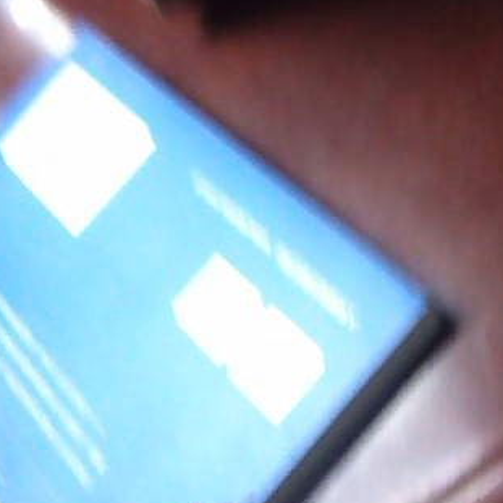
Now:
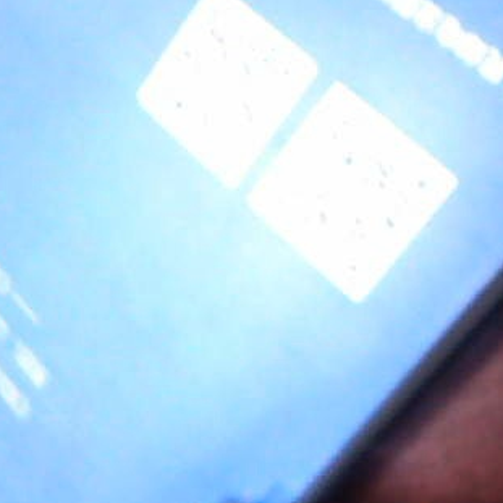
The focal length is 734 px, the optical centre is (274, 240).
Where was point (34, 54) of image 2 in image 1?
[124, 294]
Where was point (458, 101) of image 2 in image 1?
[345, 328]
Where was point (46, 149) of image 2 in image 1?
[126, 346]
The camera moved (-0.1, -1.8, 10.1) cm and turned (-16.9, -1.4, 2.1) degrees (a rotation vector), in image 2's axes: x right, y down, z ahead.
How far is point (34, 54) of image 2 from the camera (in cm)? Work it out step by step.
In image 1: (124, 294)
Lens distortion: small
With the camera's turn undone = (124, 294) rotated by (16.9, 1.4, -2.1) degrees = (138, 80)
Disparity in x = 138 - 34 = 104 px
Pixels from centre = 138 - 274 = -136 px
Depth = (focal length × move right - pixels from centre × move ahead) / disparity = (734 × (-0.1) - (-136) × 10.1) / 104 = (-73.4 - (-1373.6)) / 104 = 1300.2 / 104 = 12.5 cm
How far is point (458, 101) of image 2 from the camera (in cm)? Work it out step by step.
In image 1: (345, 328)
Lens distortion: small
With the camera's turn undone = (345, 328) rotated by (16.9, 1.4, -2.1) degrees = (363, 107)
Disparity in x = 363 - 458 = -95 px
Pixels from centre = 363 - 274 = 89 px
Depth = (focal length × move right - pixels from centre × move ahead) / disparity = (734 × (-0.1) - 89 × 10.1) / (-95) = (-73.4 - 898.9) / (-95) = -972.3 / (-95) = 10.2 cm
